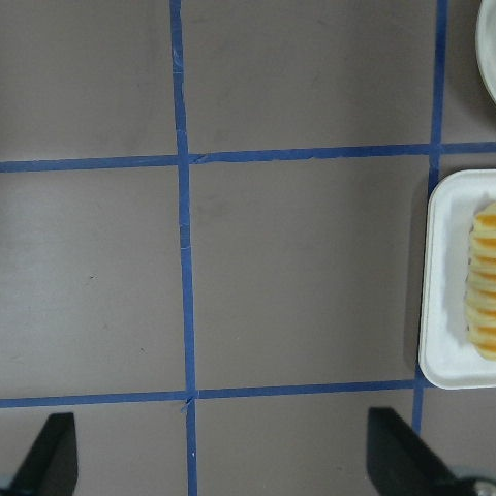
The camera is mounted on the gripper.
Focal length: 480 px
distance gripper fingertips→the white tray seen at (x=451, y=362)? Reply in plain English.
My estimate: 42.8 centimetres.

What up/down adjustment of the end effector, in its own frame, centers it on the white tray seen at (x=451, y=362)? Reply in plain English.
Go 9.6 centimetres down.

